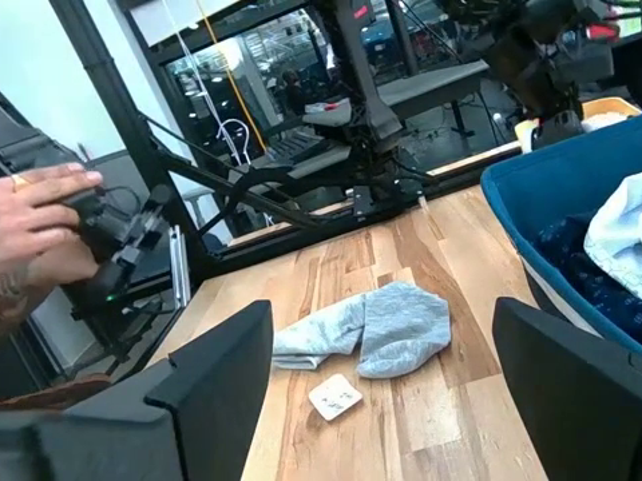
What is the longest dimension of the cloth at (392, 315) (meters)? Answer in JSON. Answer: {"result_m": 0.169}
How far does the camera sit from the cloth at (392, 315) (meters)? Answer in JSON. Answer: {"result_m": 0.422}
